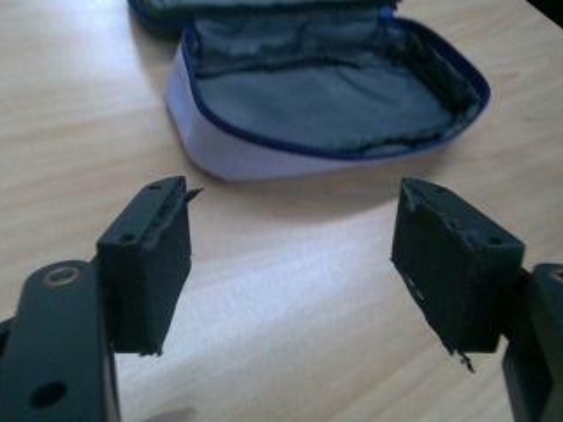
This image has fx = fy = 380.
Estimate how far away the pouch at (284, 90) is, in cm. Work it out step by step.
Physical size ≈ 22.1 cm
Edge pixels: (166, 90), (488, 90)
Size in pixels = 488 − 166 = 322 px
Depth = focal length × physical size / size in pixels = 380 × 22.1 / 322 = 26.1 cm
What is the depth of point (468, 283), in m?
0.076
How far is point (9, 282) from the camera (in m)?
0.173
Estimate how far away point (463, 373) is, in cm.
19.7
